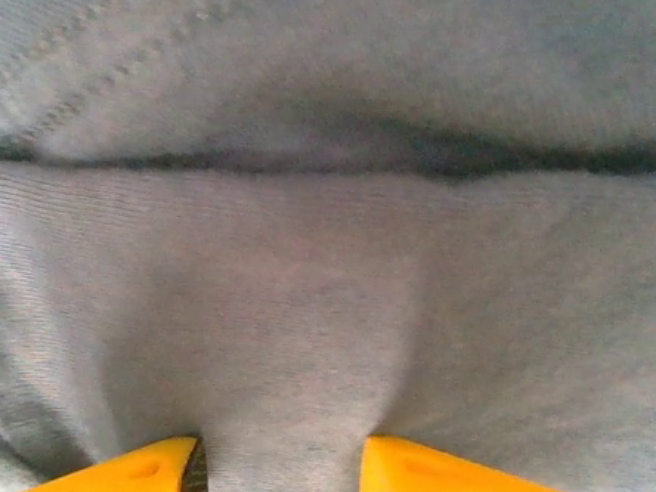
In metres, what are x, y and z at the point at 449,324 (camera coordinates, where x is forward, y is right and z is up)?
(0.087, 0.018, -0.011)

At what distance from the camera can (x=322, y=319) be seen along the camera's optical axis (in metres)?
0.087

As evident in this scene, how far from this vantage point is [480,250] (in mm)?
82

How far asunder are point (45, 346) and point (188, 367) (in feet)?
0.079

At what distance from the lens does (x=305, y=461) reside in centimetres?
9.4

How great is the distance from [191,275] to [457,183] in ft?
0.128

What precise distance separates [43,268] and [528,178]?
2.74 inches

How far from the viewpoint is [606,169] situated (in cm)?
7.7

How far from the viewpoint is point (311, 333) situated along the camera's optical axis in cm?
8.8

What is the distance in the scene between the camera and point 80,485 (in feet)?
0.236

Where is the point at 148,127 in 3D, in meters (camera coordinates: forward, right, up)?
(0.073, -0.023, 0.015)

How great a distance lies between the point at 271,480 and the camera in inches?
3.75

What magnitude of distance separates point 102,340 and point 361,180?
0.155 feet

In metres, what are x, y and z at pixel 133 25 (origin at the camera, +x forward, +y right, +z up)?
(0.067, -0.023, 0.026)

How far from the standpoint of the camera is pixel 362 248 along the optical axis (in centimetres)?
8.2

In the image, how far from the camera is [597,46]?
0.067 meters

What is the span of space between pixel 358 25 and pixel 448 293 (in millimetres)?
39

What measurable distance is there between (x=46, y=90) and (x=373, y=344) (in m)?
0.058
